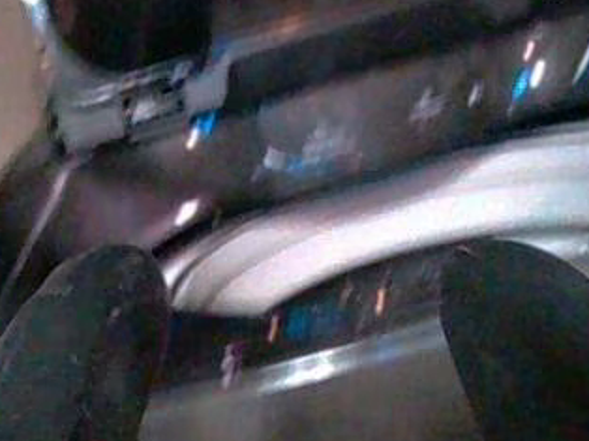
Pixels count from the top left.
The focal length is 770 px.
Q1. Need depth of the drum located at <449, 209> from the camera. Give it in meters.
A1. 0.682 m

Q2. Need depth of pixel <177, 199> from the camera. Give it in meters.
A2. 0.627 m

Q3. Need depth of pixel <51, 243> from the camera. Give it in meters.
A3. 0.432 m

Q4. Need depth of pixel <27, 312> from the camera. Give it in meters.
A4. 0.080 m

